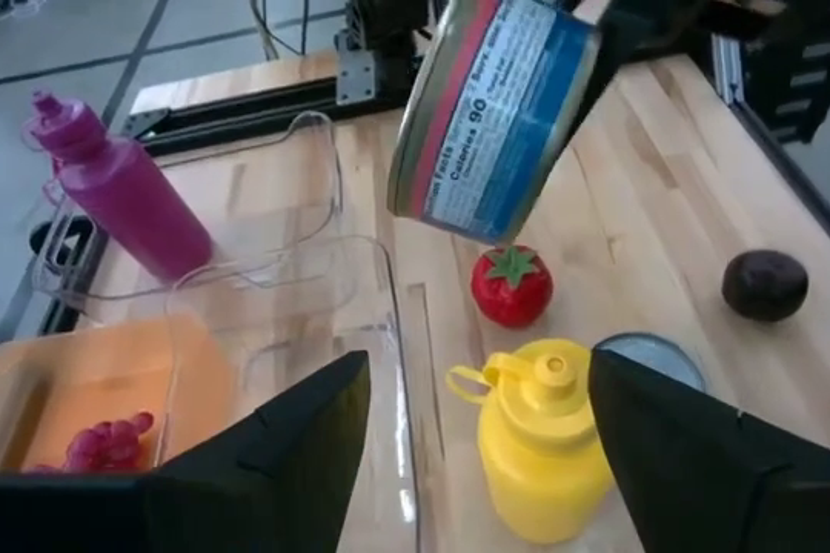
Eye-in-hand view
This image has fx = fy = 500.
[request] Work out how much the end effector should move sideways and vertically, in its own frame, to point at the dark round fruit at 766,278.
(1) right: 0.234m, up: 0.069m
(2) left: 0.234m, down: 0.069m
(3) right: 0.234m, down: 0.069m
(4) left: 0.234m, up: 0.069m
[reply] 3
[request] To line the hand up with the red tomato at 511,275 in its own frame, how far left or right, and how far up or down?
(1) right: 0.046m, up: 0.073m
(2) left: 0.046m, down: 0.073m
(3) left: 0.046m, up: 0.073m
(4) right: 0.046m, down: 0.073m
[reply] 4
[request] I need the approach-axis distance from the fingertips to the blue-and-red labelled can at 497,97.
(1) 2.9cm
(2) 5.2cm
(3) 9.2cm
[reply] 2
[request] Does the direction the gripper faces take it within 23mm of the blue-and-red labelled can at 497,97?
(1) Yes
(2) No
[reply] 2
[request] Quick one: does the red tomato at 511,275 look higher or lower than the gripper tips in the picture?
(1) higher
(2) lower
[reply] 1
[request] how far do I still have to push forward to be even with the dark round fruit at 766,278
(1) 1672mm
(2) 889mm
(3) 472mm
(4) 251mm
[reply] 4
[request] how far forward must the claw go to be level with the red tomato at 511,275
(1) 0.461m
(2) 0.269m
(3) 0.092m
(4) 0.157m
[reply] 2
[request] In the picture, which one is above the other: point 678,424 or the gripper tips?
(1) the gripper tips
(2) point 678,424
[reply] 1
